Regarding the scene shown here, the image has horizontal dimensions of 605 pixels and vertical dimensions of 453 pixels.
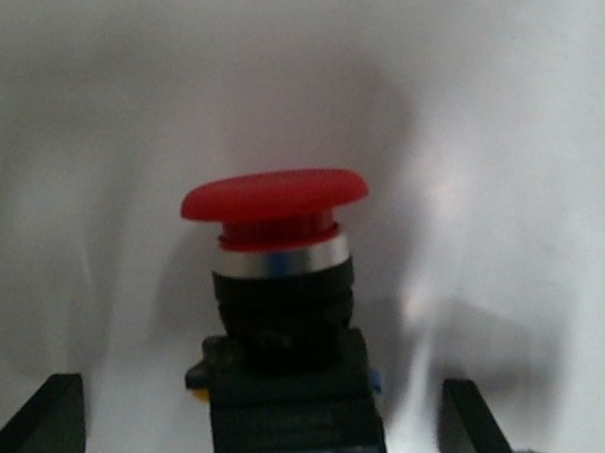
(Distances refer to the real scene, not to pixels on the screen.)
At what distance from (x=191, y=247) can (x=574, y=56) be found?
0.355ft

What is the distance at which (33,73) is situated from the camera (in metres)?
0.154

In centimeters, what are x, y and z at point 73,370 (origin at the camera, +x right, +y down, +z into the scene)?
(-5.9, 3.7, 16.1)

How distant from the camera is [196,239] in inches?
6.16

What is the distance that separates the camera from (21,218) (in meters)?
0.158

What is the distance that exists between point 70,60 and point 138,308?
0.066 meters

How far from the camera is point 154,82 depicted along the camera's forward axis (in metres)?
0.153

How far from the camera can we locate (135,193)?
0.156 meters

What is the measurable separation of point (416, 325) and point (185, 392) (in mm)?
61

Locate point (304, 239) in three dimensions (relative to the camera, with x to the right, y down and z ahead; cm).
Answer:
(0.0, 0.2, 12.5)

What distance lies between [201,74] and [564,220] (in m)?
0.099

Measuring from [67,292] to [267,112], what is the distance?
6.9cm

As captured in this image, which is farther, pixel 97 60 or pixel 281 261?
pixel 97 60

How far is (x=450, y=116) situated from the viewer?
0.499ft

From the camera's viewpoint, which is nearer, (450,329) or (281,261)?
(281,261)

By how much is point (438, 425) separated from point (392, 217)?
53 mm

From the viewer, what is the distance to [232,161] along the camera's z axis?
0.155 meters

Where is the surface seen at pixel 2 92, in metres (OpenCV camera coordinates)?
(-0.077, -0.034, 0.154)

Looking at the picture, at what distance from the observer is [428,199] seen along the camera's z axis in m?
0.155

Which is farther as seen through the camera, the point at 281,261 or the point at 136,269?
the point at 136,269

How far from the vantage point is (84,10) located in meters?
0.152
